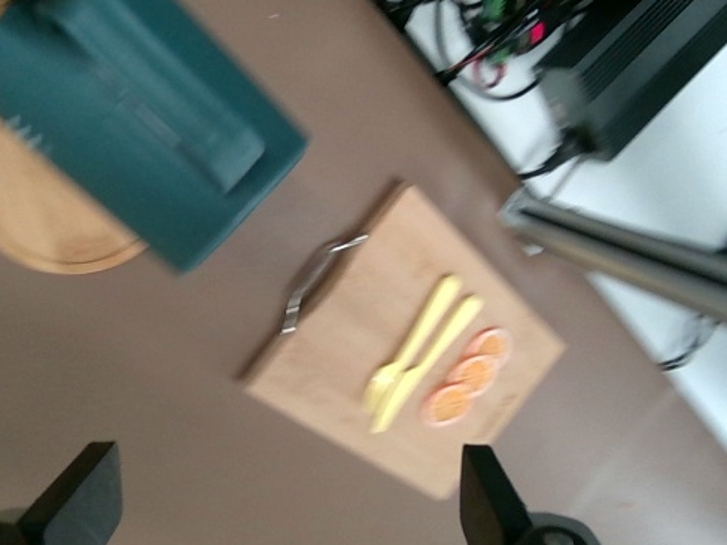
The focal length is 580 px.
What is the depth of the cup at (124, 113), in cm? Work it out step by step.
True size ≈ 6.7 cm
Opposite edges: (67, 174), (205, 29)
Apparent size = √((205 − 67)² + (174 − 29)²) = 200 px
Depth = focal length × true size / apparent size = 580 × 6.7 / 200 = 19.4 cm
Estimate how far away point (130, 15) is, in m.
0.17
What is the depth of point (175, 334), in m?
0.49
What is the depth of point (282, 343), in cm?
52.2
